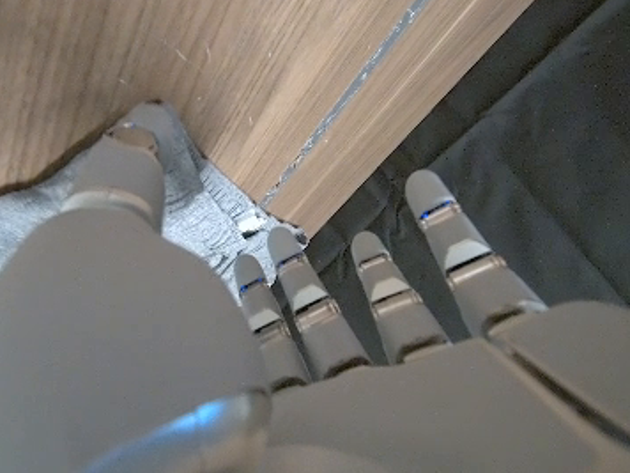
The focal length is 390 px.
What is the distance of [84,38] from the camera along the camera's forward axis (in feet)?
0.419

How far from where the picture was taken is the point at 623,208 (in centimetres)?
49.4

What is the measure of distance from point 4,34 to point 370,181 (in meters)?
0.521

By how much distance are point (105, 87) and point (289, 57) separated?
0.369 ft

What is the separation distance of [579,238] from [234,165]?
422 mm

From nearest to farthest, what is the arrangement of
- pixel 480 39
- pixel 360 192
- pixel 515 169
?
pixel 480 39 → pixel 515 169 → pixel 360 192

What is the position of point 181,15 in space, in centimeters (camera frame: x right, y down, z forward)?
(-5.3, -7.8, 15.3)

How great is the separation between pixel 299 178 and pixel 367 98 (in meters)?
0.086

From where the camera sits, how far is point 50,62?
0.124m

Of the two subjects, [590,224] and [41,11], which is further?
[590,224]

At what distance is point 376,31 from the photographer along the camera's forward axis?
0.284 meters

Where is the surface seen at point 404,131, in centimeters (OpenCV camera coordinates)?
(10.6, -11.9, 54.7)

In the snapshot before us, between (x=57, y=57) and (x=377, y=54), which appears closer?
(x=57, y=57)

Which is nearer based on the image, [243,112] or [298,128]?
[243,112]

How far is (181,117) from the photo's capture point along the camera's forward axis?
0.196 metres

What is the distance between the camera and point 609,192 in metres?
0.497

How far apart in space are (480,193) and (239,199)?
0.351 meters

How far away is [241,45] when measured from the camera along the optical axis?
193 mm

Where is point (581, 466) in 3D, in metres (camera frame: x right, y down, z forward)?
(0.033, 0.027, 0.055)

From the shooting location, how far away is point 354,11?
24.6 centimetres

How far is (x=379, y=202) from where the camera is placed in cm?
59.9

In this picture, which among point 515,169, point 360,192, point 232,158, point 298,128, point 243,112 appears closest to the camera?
point 243,112

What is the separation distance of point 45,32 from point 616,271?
0.567 metres
